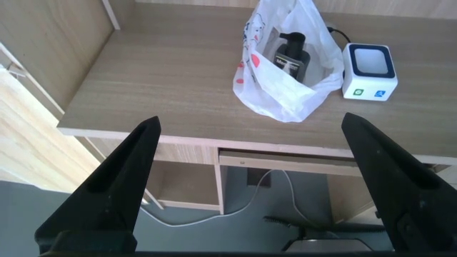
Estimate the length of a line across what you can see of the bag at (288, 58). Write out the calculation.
True span ~ 20.4 cm
Opposite edges: (242, 49), (342, 70)
Apparent span = sqrt((342 - 242)**2 + (70 - 49)**2) = 102 px
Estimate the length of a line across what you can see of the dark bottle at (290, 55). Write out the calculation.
True span ~ 6.2 cm
Opposite edges: (276, 52), (309, 59)
Apparent span = sqrt((309 - 276)**2 + (59 - 52)**2) = 34 px
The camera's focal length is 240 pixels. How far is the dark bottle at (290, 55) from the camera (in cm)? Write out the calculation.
Depth = focal length * true span / apparent span = 240 * 6.2 / 34 = 43.8 cm
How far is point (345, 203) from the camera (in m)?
0.920
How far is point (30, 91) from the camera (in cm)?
42.8
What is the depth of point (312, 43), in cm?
55.5
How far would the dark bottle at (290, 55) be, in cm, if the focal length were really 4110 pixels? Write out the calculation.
Depth = focal length * true span / apparent span = 4110 * 6.2 / 34 = 749.5 cm
